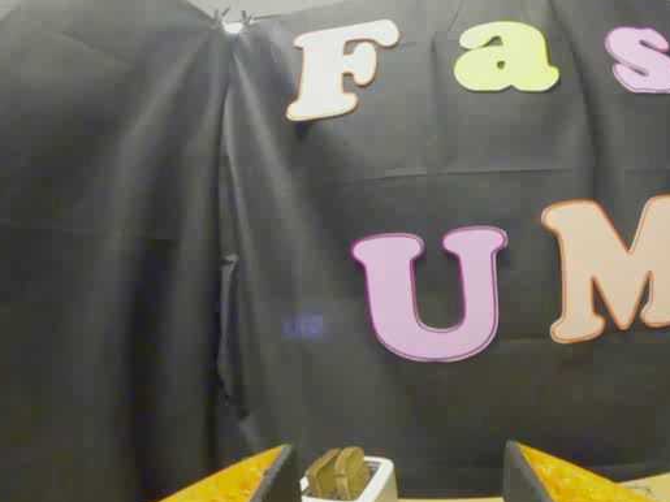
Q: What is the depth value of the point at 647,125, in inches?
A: Approximately 28.7 in.
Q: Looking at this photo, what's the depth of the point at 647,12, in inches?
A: Approximately 29.2 in.
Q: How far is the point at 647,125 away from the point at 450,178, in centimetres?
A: Approximately 48.9 cm.
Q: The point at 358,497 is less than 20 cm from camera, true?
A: No.
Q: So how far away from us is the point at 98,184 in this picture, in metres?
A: Approximately 0.649 m.
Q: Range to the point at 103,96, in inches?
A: Approximately 25.6 in.
